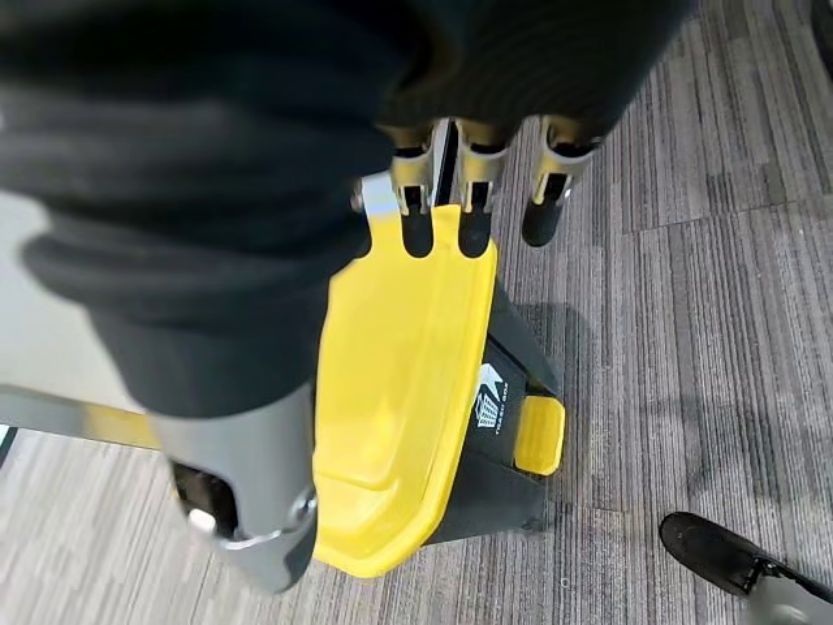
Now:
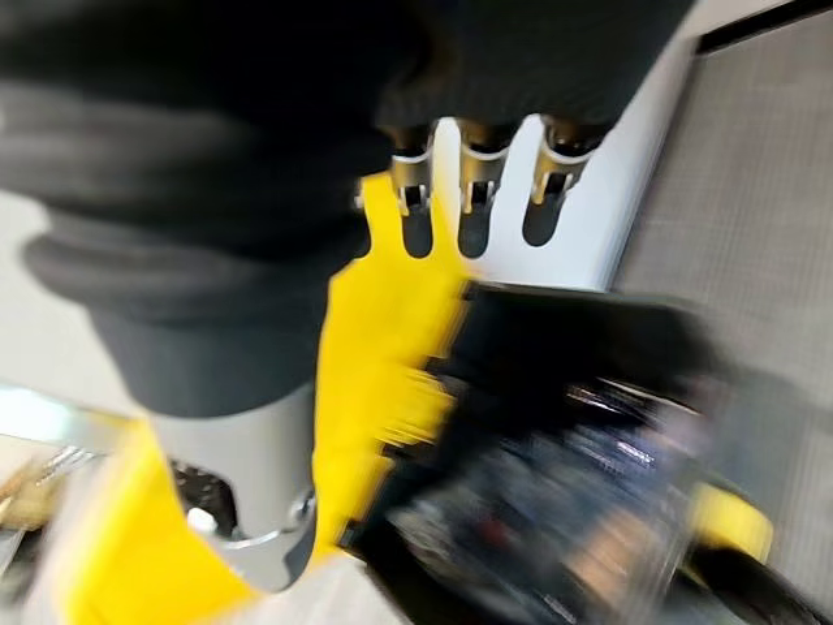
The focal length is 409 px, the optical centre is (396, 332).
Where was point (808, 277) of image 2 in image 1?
hidden
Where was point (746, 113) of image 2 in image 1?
hidden
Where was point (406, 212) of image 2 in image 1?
on the gripper
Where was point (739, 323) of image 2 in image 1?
[503, 284]
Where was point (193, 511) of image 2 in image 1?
on the gripper
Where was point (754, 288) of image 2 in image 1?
[509, 257]
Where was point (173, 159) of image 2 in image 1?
on the gripper
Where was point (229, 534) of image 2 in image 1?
on the gripper
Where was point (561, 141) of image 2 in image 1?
on the gripper
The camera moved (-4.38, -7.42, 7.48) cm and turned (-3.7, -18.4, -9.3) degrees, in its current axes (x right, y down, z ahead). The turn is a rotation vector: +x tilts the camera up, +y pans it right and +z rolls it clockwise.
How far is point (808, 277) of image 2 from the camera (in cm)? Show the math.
Same point in image 1: hidden, so can't triangulate
Estimated depth ≈ 57.0 cm
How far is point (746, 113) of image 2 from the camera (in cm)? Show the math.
Same point in image 1: hidden, so can't triangulate
Estimated depth ≈ 73.1 cm
